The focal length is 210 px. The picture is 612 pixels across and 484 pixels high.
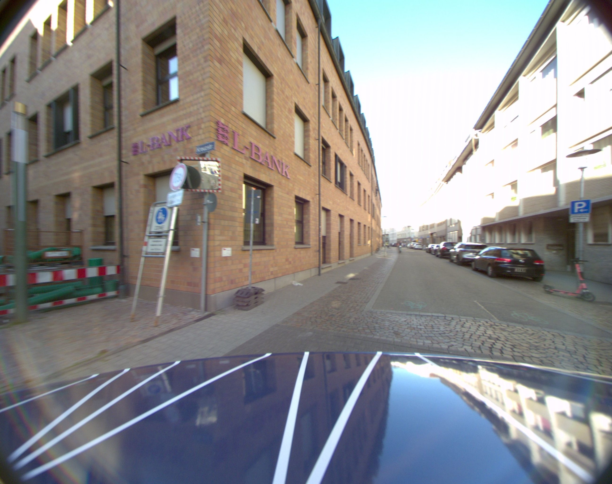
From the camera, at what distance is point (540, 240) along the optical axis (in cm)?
1249

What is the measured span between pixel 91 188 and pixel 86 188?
1.06 ft

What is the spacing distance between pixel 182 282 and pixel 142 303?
72.9 inches

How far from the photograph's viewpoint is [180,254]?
5148 millimetres

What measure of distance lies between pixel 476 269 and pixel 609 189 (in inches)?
220

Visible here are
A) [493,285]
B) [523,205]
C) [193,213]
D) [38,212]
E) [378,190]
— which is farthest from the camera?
[378,190]

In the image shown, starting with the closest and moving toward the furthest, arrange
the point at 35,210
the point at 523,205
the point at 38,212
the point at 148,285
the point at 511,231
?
the point at 148,285
the point at 38,212
the point at 35,210
the point at 523,205
the point at 511,231

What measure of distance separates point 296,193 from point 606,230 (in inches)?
487

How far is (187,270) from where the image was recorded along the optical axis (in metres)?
5.14

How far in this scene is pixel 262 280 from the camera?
6.70 m

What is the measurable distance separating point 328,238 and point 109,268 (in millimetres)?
9597

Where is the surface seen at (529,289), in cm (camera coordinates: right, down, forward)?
(835, 167, 806)

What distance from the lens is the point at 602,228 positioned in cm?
866

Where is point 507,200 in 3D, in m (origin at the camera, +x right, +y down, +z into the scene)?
(14.89, -3.23, 15.97)

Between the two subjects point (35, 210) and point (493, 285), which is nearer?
point (493, 285)

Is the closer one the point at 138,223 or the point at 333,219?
the point at 138,223

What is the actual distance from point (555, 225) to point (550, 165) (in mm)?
3371

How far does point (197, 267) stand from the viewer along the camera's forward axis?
500 centimetres

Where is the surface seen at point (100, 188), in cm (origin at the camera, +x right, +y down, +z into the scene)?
(-677, -181, 704)

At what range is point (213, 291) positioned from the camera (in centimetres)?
501

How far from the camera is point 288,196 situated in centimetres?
813

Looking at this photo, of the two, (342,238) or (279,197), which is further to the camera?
(342,238)

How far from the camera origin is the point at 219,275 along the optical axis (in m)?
5.14
